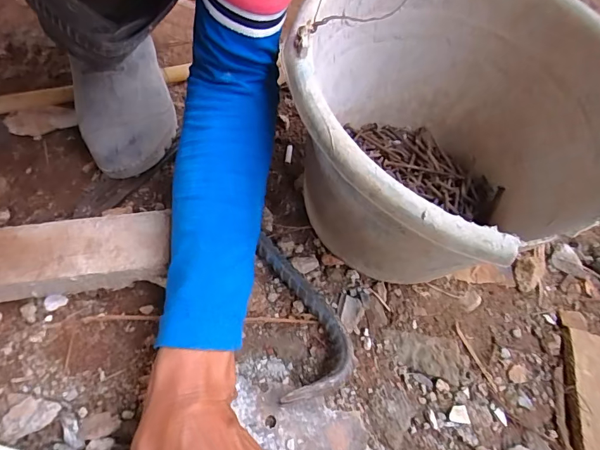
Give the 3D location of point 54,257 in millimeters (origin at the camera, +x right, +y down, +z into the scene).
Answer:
(-205, 27, 332)

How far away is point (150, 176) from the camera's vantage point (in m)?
0.447

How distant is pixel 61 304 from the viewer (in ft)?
1.168

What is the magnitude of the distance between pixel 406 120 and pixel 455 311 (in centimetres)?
22.1

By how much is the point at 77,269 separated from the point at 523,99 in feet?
1.426

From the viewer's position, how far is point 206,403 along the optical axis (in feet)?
0.805

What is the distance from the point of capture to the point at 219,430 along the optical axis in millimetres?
239

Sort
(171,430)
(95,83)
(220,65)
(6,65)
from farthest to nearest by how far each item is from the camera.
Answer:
1. (6,65)
2. (95,83)
3. (220,65)
4. (171,430)

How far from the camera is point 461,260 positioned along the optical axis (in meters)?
0.301

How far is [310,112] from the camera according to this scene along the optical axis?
0.840 feet

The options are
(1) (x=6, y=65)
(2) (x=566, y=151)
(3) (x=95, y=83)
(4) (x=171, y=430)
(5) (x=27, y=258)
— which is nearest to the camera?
(4) (x=171, y=430)

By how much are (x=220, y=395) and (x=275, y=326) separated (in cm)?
12.1

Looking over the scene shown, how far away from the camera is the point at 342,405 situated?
34.8 cm

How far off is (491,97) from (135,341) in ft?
1.372

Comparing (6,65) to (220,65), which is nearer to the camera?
(220,65)

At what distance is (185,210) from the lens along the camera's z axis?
0.957ft

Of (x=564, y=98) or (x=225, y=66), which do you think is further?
(x=564, y=98)

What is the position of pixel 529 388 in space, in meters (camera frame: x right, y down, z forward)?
(0.206, 0.147, 0.391)

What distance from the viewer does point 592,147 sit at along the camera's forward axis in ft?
1.111

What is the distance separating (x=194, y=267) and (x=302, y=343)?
14.4cm

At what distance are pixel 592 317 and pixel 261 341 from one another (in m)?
0.339

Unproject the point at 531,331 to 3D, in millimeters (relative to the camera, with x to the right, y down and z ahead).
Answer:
(226, 104, 423)

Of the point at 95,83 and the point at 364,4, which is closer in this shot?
the point at 364,4
